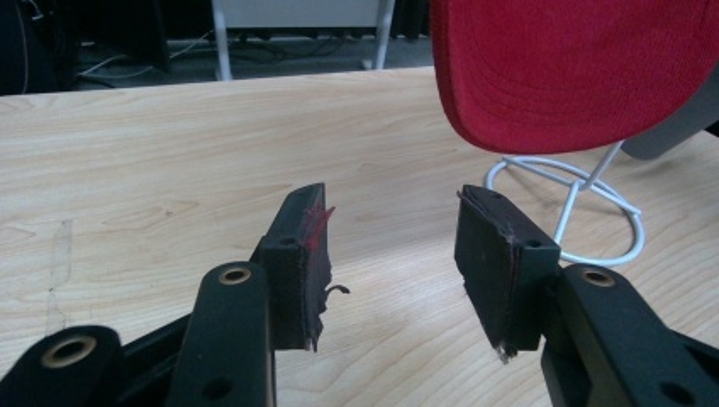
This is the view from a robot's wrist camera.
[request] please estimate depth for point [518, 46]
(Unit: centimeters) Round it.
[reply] 14 centimeters
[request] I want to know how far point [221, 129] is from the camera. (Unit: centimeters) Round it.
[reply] 35 centimeters
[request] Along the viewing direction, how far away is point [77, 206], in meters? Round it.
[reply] 0.26 meters
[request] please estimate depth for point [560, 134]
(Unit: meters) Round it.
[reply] 0.16 meters
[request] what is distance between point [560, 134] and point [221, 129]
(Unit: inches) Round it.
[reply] 11 inches
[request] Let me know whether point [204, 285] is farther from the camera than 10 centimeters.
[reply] no
